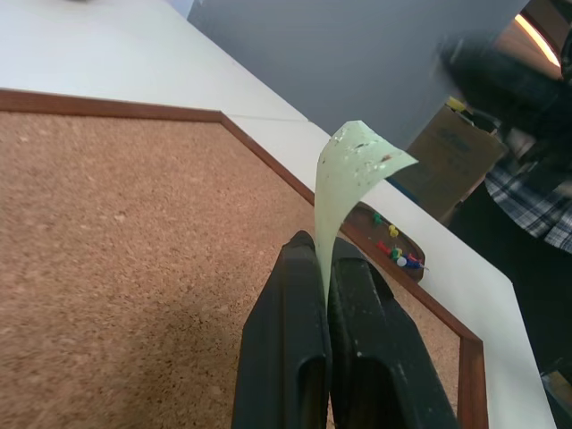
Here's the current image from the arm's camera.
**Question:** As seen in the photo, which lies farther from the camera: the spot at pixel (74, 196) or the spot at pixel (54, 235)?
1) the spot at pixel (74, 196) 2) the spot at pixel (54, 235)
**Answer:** 1

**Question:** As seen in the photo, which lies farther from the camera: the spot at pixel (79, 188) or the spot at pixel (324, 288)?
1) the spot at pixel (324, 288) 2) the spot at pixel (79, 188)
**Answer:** 2

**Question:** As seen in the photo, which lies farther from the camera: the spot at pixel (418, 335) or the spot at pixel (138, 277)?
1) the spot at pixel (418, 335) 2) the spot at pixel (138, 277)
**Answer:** 2

